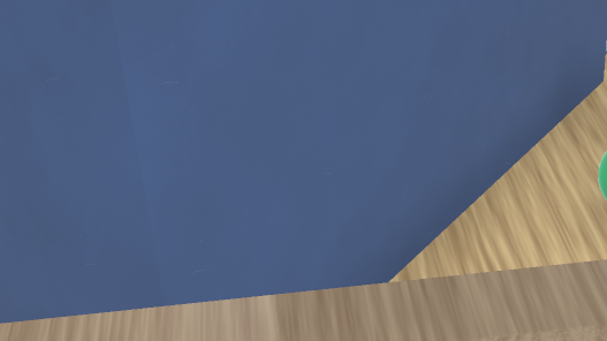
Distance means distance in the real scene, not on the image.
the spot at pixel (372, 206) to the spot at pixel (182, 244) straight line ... 12.7 centimetres.
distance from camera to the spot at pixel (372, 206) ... 50.2 centimetres.
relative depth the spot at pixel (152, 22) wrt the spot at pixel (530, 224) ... -21.1 centimetres.
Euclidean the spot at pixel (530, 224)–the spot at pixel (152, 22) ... 27.8 centimetres.
